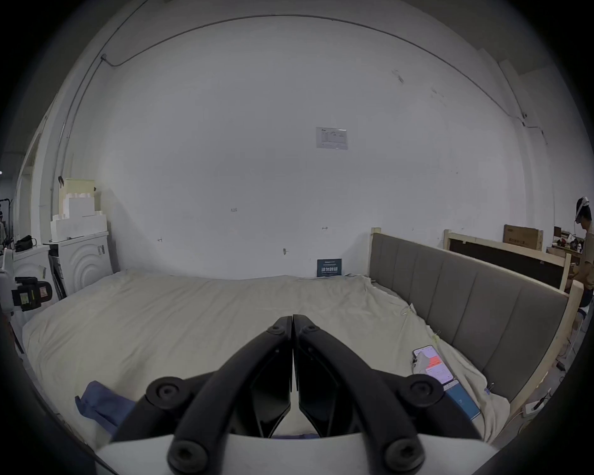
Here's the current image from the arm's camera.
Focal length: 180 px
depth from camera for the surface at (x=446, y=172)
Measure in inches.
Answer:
47 in
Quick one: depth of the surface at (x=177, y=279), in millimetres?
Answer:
1049 mm
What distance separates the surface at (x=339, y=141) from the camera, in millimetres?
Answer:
1129 mm
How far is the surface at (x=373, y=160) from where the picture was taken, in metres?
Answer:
1.16 m
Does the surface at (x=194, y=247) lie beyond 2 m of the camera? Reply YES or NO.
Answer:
NO
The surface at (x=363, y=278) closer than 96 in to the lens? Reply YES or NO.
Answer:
YES
